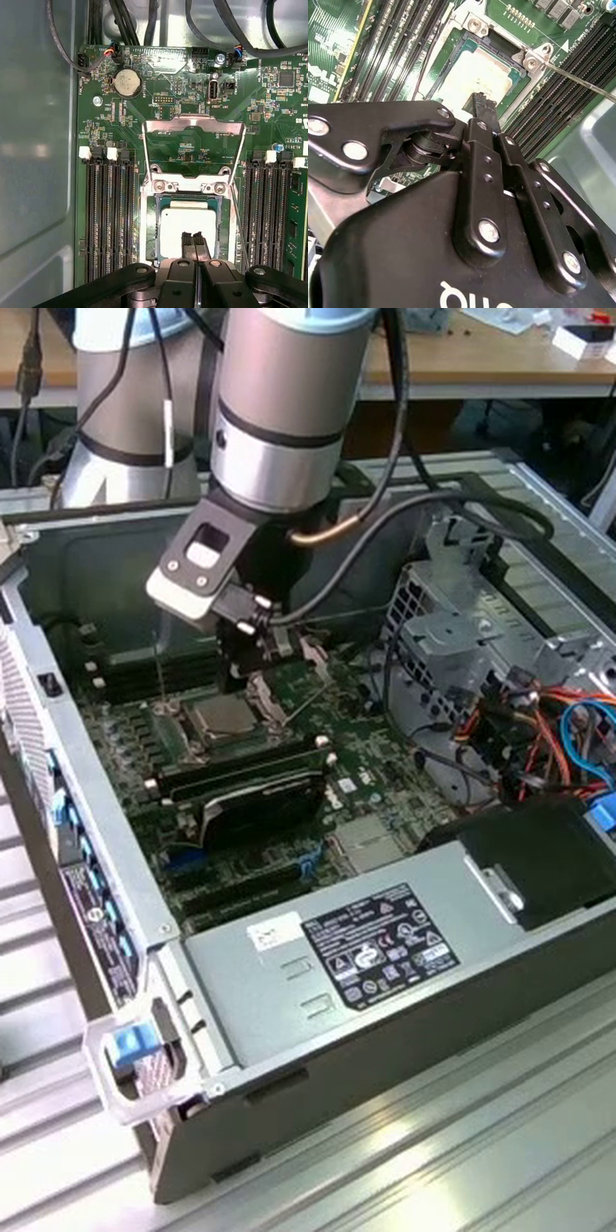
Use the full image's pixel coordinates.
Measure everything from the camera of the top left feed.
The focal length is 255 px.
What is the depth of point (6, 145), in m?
0.126
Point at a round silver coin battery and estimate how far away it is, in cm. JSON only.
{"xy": [128, 81], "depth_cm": 19.4}
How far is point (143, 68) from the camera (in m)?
0.199
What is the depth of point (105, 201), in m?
0.200
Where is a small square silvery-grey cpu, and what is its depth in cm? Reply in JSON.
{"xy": [178, 221], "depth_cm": 19.5}
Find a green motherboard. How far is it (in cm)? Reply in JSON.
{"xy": [276, 102], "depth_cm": 19.9}
